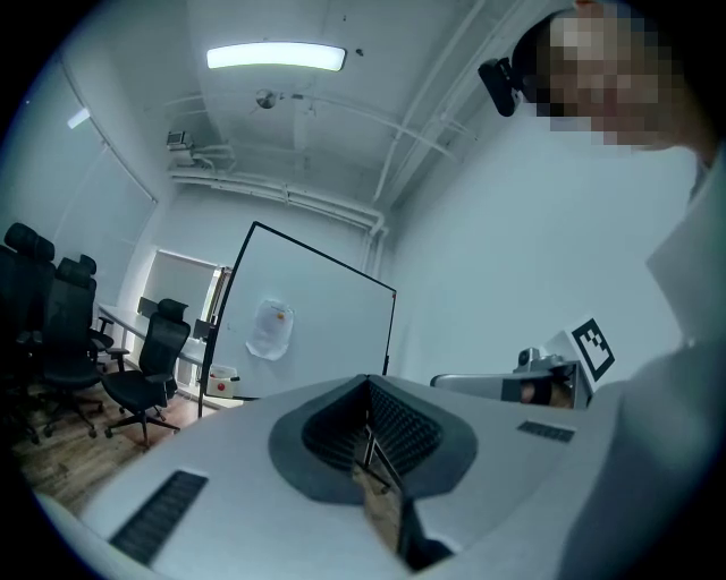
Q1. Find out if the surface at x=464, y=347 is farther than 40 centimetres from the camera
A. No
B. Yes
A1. B

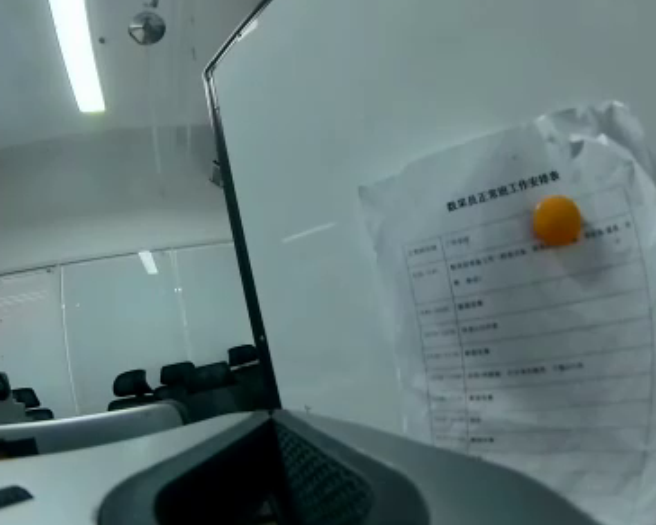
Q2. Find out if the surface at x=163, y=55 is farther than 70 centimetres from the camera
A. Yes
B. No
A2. A

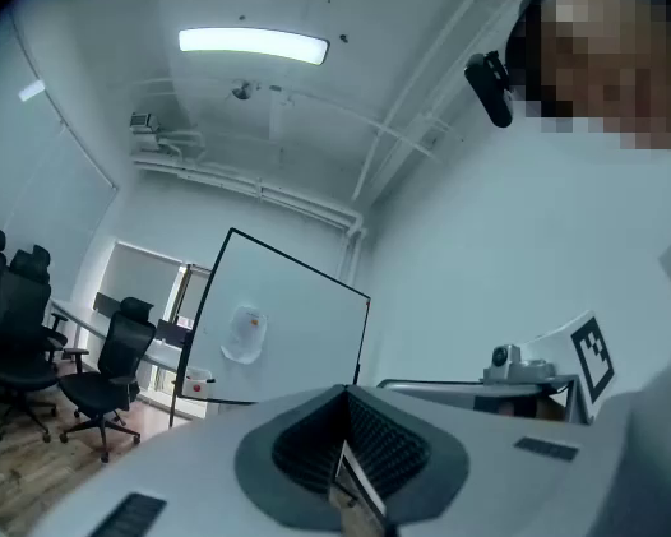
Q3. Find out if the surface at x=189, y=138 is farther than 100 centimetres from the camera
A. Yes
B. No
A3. A

